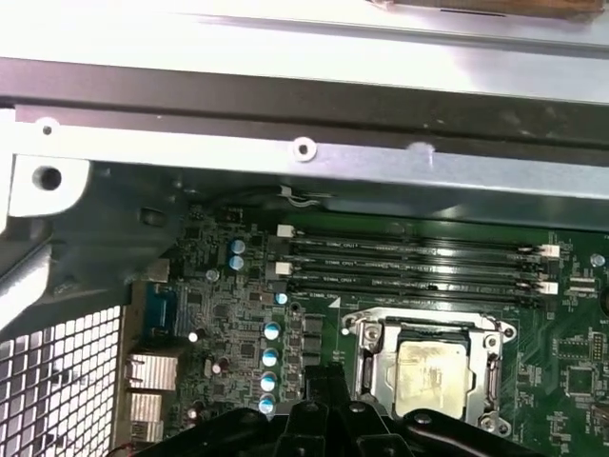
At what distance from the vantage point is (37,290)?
87 millimetres

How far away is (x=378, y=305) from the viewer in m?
0.220

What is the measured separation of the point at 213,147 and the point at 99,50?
233 millimetres

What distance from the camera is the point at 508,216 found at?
0.201 m

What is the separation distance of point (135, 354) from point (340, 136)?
166mm

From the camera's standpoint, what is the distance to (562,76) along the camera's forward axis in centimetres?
25.5

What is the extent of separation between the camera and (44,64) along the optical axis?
0.236ft

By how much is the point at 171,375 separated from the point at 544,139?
185 millimetres

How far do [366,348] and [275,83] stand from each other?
177 millimetres

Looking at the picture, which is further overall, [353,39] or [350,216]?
[353,39]

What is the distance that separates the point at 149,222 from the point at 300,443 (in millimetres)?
91

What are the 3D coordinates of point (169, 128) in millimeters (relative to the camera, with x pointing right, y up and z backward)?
(-26, 20, -73)

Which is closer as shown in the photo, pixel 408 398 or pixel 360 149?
pixel 360 149

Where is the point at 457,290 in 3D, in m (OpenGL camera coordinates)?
(0.090, -0.034, -0.220)

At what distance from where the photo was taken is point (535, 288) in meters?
0.208

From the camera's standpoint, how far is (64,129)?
73mm

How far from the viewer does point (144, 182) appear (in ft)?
0.405

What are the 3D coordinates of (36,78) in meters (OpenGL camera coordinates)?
(-0.051, 0.030, -0.072)

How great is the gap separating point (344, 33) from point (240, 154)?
0.216 m

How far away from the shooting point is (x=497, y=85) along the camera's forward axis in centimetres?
25.3

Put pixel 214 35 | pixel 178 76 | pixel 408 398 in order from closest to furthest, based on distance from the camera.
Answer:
pixel 178 76, pixel 408 398, pixel 214 35

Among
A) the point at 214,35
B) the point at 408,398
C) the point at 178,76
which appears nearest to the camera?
the point at 178,76

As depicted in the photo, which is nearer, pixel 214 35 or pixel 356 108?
pixel 356 108
